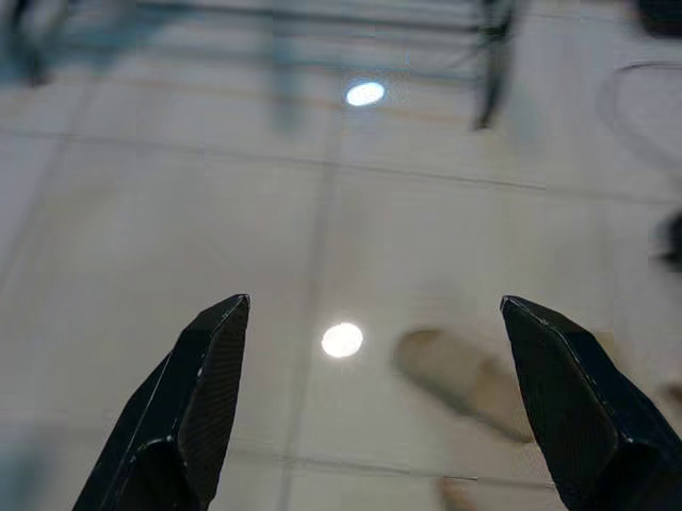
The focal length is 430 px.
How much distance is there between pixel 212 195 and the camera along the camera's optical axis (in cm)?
82.2

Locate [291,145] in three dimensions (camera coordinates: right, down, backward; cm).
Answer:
(-9.8, -20.3, -86.5)

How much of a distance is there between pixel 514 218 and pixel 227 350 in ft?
2.62

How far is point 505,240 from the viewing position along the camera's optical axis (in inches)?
31.03

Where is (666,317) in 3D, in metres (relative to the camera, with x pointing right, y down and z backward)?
(0.586, 0.130, -0.763)

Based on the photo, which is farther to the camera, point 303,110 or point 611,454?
point 303,110

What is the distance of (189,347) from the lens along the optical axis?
8.3 centimetres

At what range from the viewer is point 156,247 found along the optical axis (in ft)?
2.59

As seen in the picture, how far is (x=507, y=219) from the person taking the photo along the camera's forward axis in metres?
0.80

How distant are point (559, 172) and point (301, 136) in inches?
20.50

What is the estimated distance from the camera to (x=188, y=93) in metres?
0.92

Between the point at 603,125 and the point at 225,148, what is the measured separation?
78.3cm

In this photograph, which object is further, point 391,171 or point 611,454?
point 391,171

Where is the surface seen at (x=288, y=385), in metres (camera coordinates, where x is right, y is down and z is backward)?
(-0.081, 0.219, -0.667)

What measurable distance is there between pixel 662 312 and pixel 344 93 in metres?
0.74

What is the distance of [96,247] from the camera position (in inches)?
31.36

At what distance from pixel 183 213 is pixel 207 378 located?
783mm

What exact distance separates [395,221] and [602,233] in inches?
15.45

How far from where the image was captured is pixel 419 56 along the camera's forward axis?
97.2 centimetres

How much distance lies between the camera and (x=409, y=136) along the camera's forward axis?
2.876ft
